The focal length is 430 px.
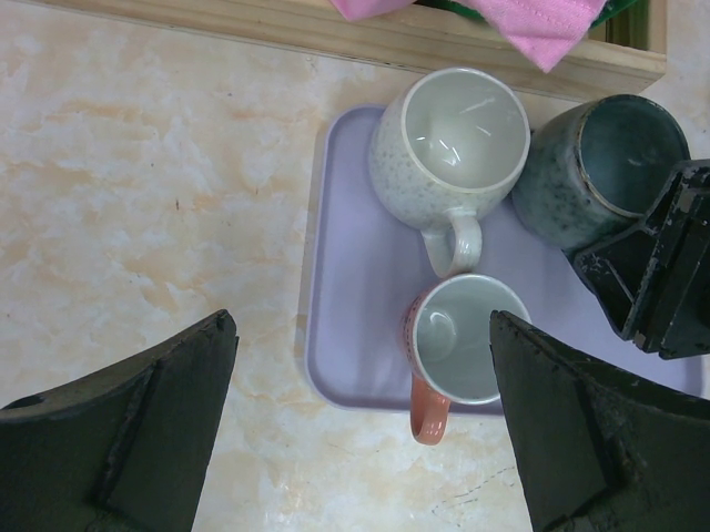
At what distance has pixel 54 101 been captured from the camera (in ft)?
0.996

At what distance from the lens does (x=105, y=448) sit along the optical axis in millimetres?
75

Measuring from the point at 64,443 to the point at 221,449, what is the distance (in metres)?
0.249

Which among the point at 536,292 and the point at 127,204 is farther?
the point at 536,292

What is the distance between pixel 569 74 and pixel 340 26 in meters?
0.177

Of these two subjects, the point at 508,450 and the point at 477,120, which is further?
the point at 508,450

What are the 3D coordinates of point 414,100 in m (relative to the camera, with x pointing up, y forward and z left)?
(0.099, 0.257, -0.032)

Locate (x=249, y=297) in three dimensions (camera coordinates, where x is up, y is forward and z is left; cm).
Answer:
(-2.2, 30.5, 7.8)

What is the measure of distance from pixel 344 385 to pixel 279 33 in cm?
25.9

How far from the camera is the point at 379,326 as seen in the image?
31.2 cm

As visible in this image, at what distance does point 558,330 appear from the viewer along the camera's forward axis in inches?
13.02

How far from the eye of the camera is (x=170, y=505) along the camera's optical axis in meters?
0.100

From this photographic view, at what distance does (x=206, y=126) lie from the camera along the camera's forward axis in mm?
316

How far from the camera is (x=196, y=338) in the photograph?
11.6cm

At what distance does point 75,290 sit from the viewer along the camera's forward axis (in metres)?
0.289

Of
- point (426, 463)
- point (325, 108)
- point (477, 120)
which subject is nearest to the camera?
point (477, 120)

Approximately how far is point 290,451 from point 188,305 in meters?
0.123
